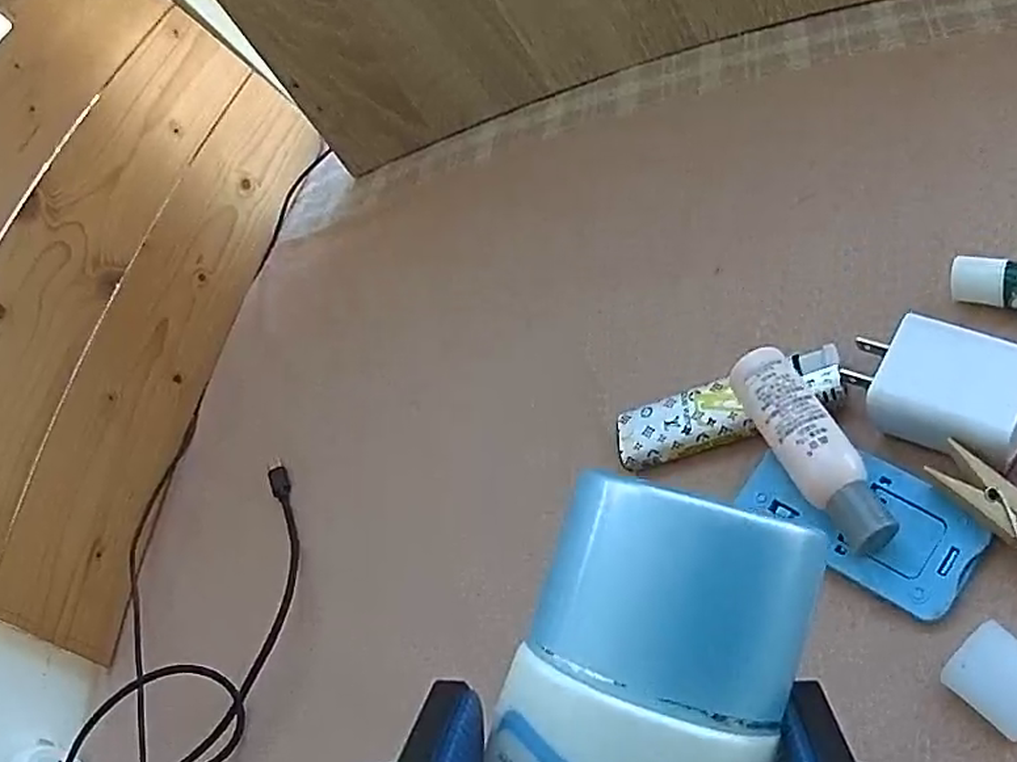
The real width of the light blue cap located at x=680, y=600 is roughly 3.7 centimeters.
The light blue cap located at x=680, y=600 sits 10.3 centimeters from the camera.
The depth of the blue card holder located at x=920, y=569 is 22.0 centimeters.
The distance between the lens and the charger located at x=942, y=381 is 22.1 centimeters.
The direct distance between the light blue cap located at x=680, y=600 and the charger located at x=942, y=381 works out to 15.3 centimeters.
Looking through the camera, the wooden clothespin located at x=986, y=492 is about 20.8 centimeters away.
